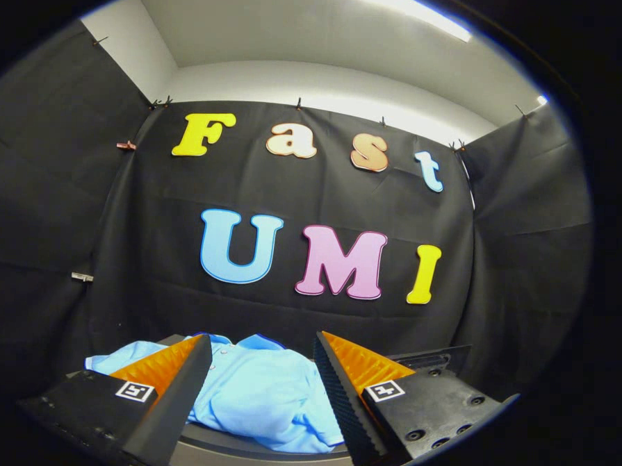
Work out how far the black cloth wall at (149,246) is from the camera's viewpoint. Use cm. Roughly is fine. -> 78
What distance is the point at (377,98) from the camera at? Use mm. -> 1265
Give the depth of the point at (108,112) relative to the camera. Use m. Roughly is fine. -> 0.59
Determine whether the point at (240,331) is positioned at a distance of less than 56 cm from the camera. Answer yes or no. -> no
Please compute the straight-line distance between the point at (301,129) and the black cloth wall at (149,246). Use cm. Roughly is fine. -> 97
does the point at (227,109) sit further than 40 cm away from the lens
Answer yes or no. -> yes
